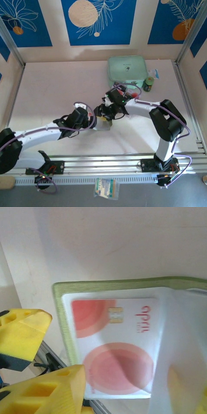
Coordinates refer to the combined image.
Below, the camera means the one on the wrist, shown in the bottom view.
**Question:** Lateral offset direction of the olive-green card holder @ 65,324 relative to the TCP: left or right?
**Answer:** Left

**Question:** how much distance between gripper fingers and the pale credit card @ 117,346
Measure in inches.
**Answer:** 1.1 in

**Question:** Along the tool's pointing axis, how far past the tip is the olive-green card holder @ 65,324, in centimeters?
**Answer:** 2.7 cm

